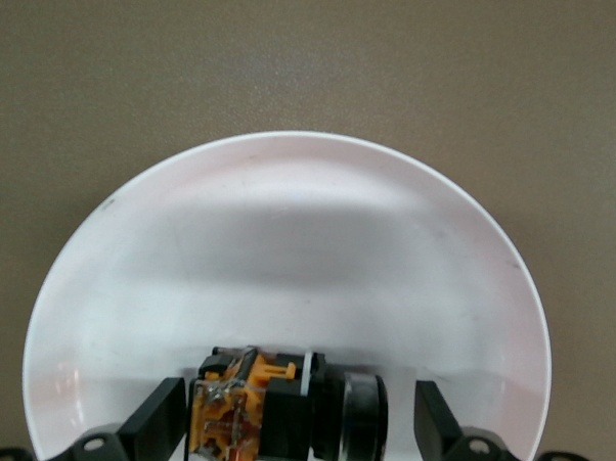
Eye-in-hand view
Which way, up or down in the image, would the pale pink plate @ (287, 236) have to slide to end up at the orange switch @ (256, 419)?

down

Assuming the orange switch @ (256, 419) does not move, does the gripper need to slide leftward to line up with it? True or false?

True

